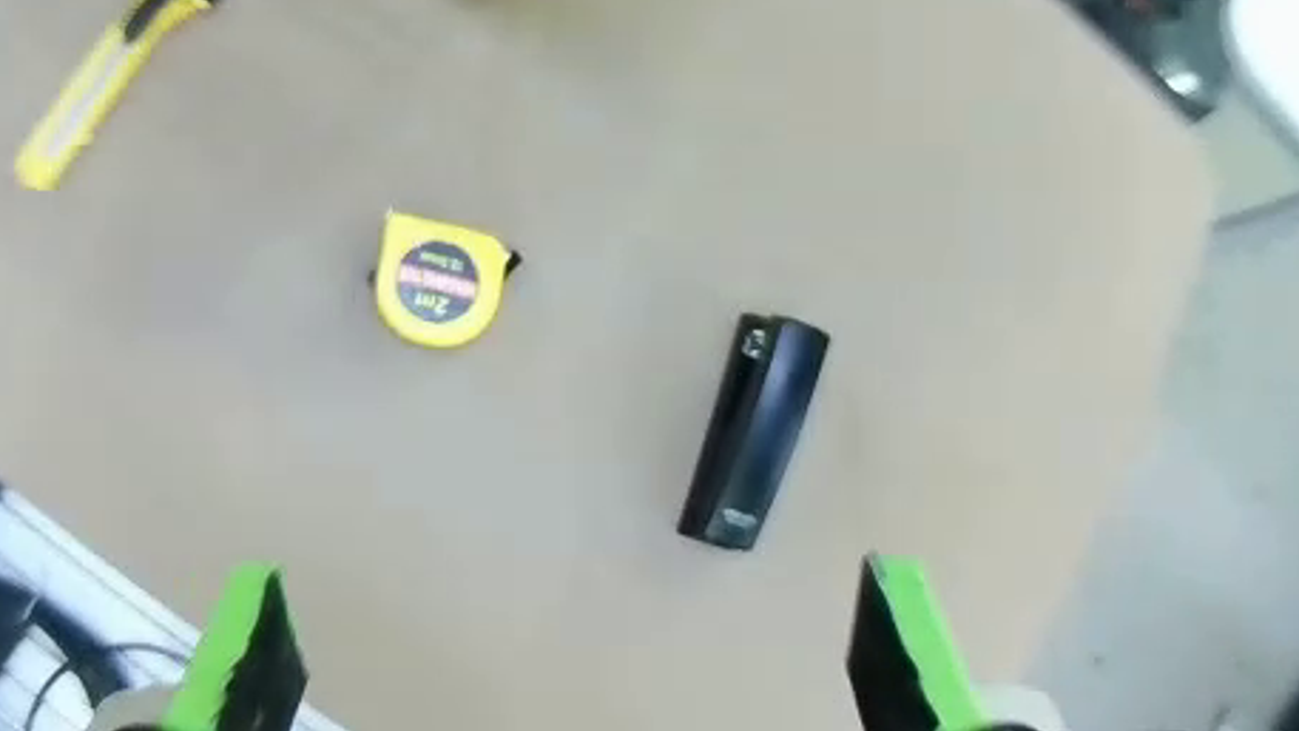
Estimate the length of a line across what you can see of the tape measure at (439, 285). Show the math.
Actual size ~ 6.0 cm
Edge pixels: (377, 271), (502, 300)
Size in the image = sqrt((502 - 377)**2 + (300 - 271)**2) = 128 px
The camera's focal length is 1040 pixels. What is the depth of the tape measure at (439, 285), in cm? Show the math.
Distance = focal length * actual size / size in the image = 1040 * 6.0 / 128 = 48.8 cm
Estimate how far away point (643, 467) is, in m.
0.49
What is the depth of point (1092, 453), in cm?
50.2
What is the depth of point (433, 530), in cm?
47.8
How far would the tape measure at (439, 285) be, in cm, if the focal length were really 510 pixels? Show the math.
Distance = focal length * actual size / size in the image = 510 * 6.0 / 128 = 23.9 cm
